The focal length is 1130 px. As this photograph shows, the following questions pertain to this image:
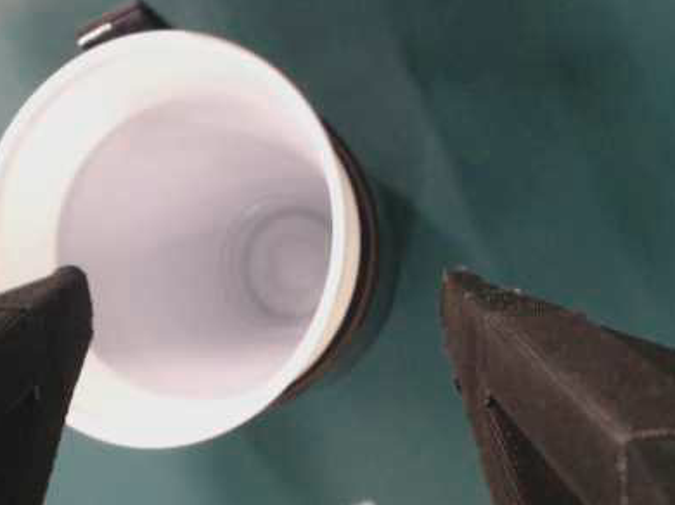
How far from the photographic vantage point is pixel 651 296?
0.283 metres

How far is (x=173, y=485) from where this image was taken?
0.977ft

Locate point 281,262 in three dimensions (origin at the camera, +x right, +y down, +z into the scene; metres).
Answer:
(-0.014, 0.002, 0.283)

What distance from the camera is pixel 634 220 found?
285 millimetres

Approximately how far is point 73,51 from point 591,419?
24.5 cm

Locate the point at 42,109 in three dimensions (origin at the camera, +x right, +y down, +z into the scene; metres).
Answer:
(-0.058, -0.028, 0.221)

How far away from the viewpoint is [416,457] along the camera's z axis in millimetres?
289

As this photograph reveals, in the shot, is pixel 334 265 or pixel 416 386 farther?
pixel 416 386

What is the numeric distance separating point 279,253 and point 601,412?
193 millimetres

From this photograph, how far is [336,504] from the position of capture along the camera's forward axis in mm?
291

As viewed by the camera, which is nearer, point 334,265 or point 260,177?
point 334,265

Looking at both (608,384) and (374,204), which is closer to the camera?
(608,384)

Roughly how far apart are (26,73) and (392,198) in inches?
4.26

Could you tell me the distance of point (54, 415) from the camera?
0.466 feet

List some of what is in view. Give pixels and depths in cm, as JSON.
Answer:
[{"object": "cup", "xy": [175, 234], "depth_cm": 26.6}]

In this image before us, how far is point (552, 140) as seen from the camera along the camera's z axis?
289 millimetres

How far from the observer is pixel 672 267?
28.3cm

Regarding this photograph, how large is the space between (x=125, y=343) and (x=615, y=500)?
0.545 feet
